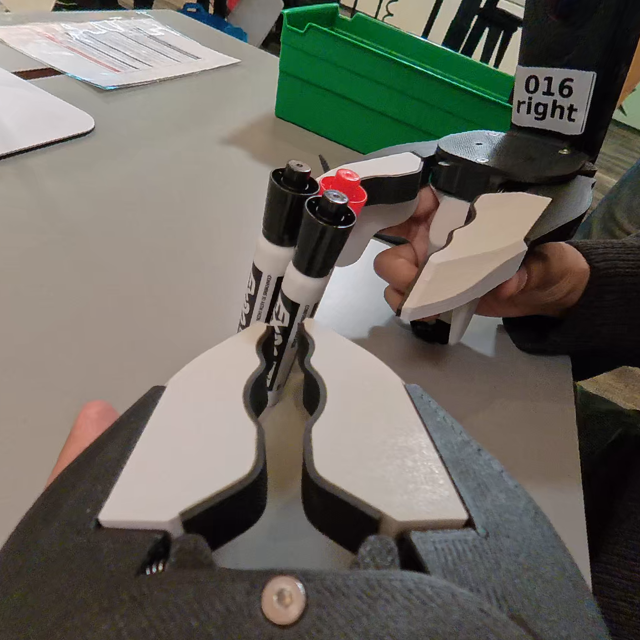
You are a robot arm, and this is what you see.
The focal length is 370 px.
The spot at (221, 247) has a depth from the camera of 28 cm.
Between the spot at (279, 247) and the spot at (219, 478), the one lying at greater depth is the spot at (279, 247).
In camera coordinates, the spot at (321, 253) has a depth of 13 cm.
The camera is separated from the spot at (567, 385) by 29 cm.
